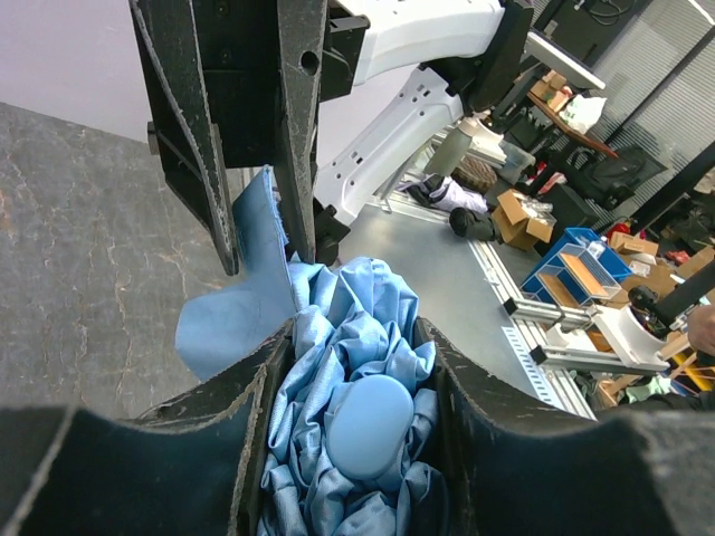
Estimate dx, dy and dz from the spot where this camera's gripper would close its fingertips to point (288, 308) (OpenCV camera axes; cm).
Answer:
(-2.4, -0.6, 0.2)

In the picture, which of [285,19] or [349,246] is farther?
[349,246]

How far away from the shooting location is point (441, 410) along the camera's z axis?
90 mm

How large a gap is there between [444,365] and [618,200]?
14.019 feet

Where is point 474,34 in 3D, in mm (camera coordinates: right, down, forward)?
(104, -222, 409)

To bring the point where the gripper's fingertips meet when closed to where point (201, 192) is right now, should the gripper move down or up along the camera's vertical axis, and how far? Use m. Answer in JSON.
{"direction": "up", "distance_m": 0.049}

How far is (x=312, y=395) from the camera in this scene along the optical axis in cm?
9.5

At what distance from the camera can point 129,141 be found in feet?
2.188

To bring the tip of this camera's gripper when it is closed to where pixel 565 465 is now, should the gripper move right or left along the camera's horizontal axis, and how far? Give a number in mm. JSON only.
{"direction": "right", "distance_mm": 22}

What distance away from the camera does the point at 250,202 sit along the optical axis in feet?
0.568

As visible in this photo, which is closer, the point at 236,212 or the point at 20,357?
the point at 236,212

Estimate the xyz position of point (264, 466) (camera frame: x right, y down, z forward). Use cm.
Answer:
(-1.9, 3.8, 8.4)

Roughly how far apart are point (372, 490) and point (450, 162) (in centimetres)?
104.5

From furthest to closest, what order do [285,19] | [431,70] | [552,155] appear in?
[552,155]
[431,70]
[285,19]

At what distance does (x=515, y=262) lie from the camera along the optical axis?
2.946 m

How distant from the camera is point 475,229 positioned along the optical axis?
3.195ft

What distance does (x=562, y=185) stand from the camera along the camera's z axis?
3380 millimetres

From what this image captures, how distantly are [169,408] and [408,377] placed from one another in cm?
5.0

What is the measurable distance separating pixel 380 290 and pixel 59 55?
702mm

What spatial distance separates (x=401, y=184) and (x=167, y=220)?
563mm

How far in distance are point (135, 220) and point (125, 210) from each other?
22 mm

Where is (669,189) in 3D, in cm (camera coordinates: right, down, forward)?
(251.3, -65.8, 356.3)

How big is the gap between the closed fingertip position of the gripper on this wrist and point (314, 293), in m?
0.019

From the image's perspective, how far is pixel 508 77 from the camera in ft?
1.550

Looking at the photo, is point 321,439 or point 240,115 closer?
point 321,439

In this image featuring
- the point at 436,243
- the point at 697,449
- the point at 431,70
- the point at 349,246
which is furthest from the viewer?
the point at 436,243

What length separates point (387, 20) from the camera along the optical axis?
340mm
